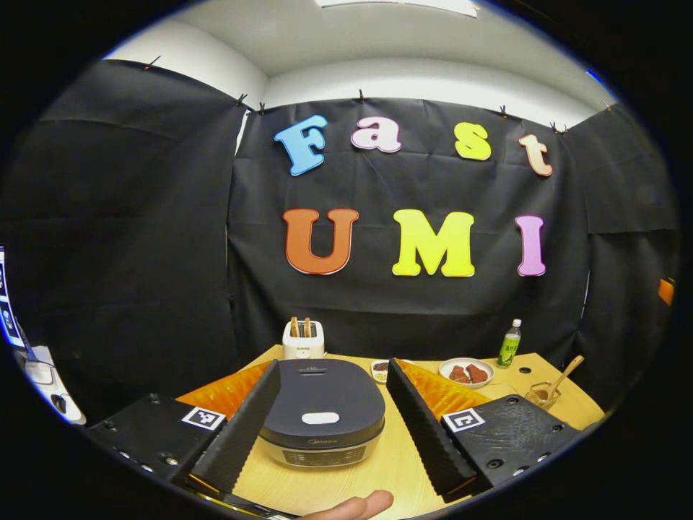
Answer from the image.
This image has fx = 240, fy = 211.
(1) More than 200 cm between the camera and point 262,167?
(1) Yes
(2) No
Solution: (2) No
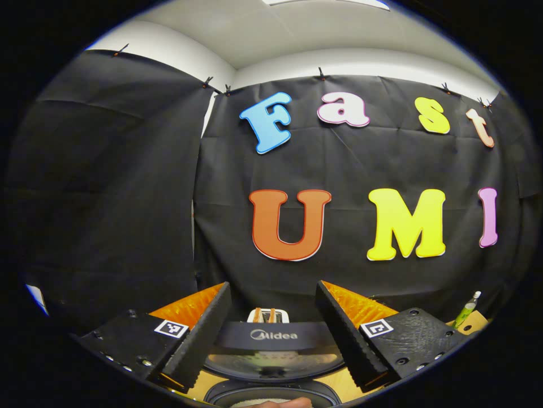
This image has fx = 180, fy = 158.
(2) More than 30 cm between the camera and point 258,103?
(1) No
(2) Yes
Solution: (2) Yes
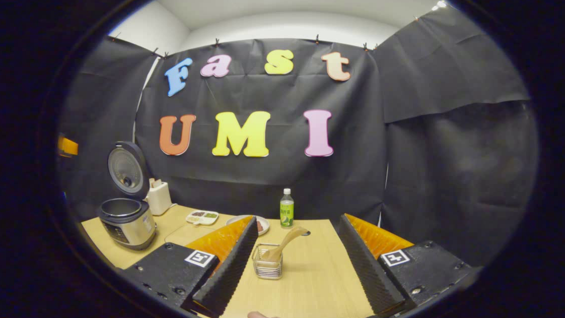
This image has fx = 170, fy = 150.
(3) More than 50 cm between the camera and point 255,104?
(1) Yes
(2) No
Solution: (1) Yes
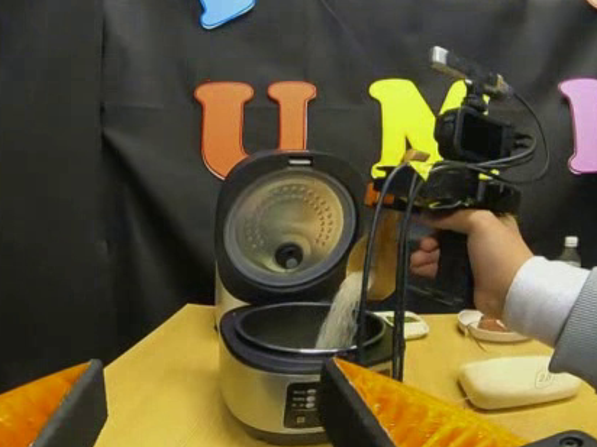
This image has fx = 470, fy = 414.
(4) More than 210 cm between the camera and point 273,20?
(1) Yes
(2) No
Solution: (2) No
